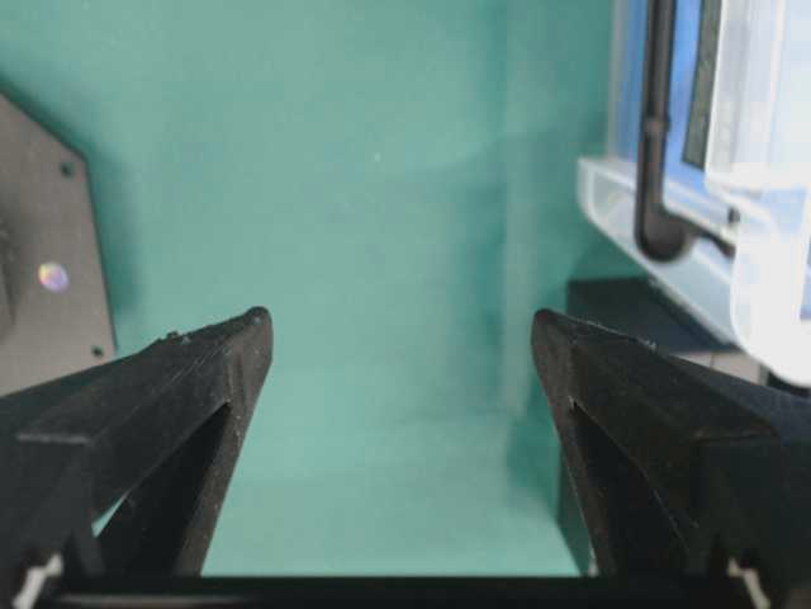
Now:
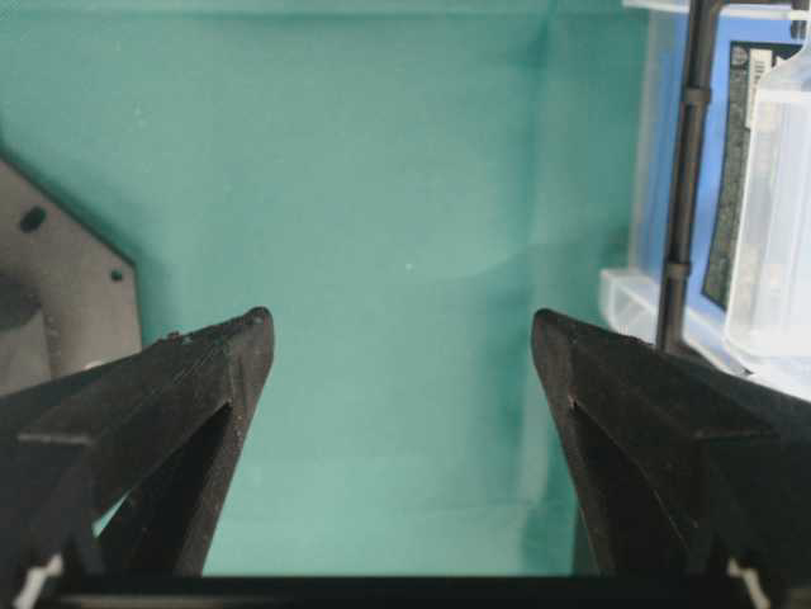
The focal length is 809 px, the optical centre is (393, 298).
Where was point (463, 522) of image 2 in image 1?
[443, 434]
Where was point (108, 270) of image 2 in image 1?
[57, 164]
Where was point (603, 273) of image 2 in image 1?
[581, 161]
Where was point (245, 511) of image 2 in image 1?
hidden
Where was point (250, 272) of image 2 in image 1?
[210, 168]
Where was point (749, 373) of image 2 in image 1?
[735, 216]
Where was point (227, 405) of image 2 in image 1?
on the gripper
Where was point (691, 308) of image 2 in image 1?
[671, 177]
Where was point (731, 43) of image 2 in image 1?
out of view
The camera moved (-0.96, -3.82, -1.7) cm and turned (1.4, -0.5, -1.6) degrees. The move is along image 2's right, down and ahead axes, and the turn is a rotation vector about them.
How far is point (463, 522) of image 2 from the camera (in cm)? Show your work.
Same point in image 1: (443, 434)
Lens distortion: small
Without the rotation = (443, 434) rotated by (-1.4, 0.5, 1.6) degrees = (446, 456)
Shift in y = 456 - 522 = -66 px
Pixels from centre = 456 - 298 = 158 px
Depth = (focal length · move down - pixels from centre · move ahead) / shift = (809 · (-3.82) - 158 · (-1.7)) / (-66) = (-3090.38 - (-268.6)) / (-66) = -2821.78 / (-66) = 42.8 cm
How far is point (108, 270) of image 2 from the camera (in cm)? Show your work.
Same point in image 1: (57, 164)
Lens distortion: small
Without the rotation = (57, 164) rotated by (-1.4, 0.5, 1.6) degrees = (70, 176)
Shift in y = 176 - 270 = -94 px
Pixels from centre = 176 - 298 = -122 px
Depth = (focal length · move down - pixels from centre · move ahead) / shift = (809 · (-3.82) - (-122) · (-1.7)) / (-94) = (-3090.38 - 207.4) / (-94) = -3297.78 / (-94) = 35.1 cm
